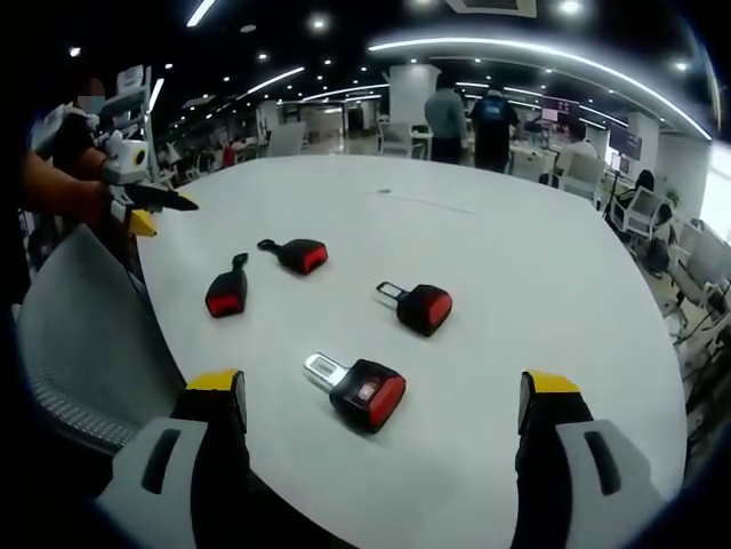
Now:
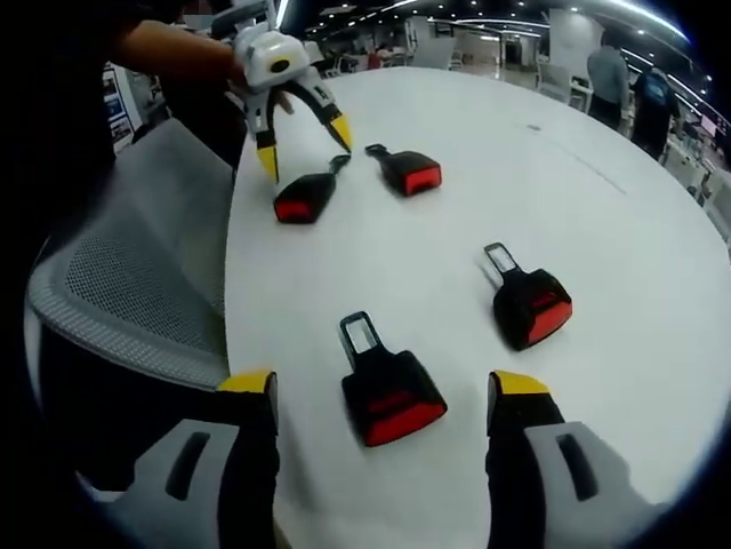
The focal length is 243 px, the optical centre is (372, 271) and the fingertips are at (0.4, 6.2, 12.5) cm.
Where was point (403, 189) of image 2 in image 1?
[302, 269]
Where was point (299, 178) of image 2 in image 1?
[216, 279]
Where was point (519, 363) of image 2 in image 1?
[433, 342]
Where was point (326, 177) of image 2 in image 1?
[237, 273]
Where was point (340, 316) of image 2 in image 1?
[300, 364]
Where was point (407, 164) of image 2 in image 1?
[300, 249]
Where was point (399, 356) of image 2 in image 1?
[358, 363]
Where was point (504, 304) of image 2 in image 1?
[404, 313]
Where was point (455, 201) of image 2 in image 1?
[343, 267]
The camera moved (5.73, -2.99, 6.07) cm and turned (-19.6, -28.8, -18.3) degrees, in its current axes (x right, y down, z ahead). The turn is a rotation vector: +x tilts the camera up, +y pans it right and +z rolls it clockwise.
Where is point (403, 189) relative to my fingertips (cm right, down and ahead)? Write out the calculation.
In image 1: (302, 269)
Lens distortion: too large to triangulate
Estimated depth ≈ 25.1 cm
Right of the camera ≈ 3.4 cm
Down from the camera ≈ -8.9 cm
Offset = (right, down, depth) - fingertips = (3.4, -8.9, 25.1) - (0.4, 6.2, 12.5) = (3.0, -15.1, 12.6) cm
Between the fingers? no
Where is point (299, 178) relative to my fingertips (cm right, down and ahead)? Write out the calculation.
In image 1: (216, 279)
Lens distortion: too large to triangulate
Estimated depth ≈ 27.9 cm
Right of the camera ≈ -9.1 cm
Down from the camera ≈ -11.6 cm
Offset = (right, down, depth) - fingertips = (-9.1, -11.6, 27.9) - (0.4, 6.2, 12.5) = (-9.5, -17.8, 15.4) cm
Between the fingers? no
